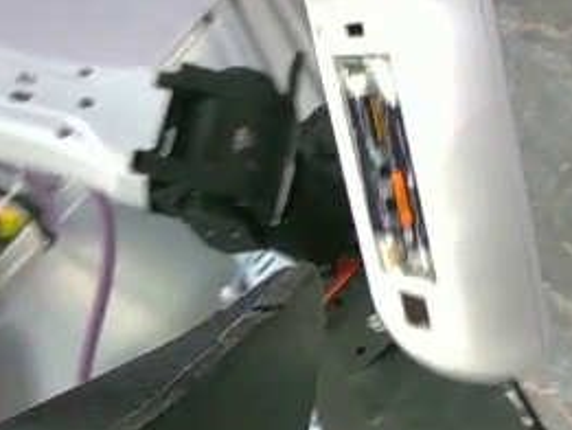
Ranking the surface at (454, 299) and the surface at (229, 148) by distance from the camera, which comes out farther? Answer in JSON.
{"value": "surface at (229, 148)"}
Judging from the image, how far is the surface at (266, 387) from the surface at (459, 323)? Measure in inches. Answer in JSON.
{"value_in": 2.6}
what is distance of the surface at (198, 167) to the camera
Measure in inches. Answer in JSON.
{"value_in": 20.1}
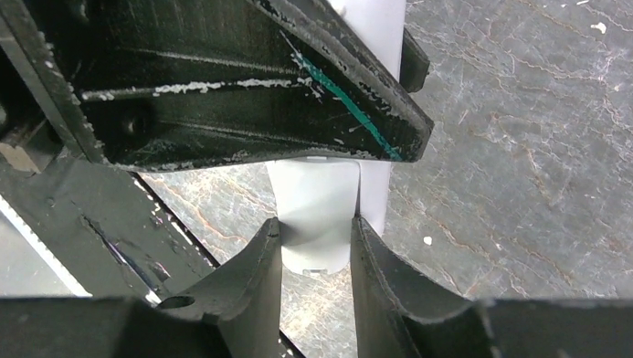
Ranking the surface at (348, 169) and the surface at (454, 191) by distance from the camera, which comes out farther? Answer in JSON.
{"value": "surface at (454, 191)"}
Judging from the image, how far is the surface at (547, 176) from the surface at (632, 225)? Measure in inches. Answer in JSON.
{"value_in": 2.9}
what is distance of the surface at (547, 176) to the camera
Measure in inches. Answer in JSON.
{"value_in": 11.9}
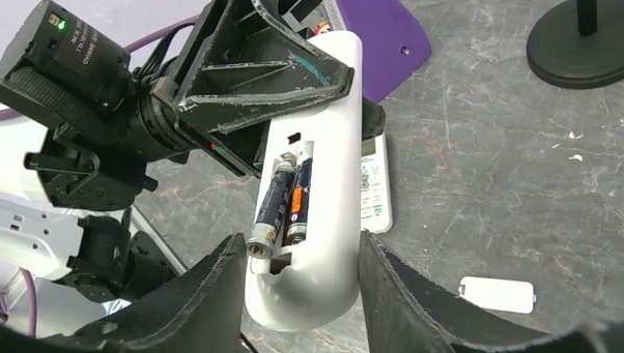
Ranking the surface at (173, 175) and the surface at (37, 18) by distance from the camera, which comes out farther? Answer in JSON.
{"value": "surface at (173, 175)"}
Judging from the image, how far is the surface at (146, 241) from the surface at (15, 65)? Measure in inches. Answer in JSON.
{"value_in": 17.7}
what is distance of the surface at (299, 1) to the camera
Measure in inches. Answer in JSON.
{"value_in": 11.9}
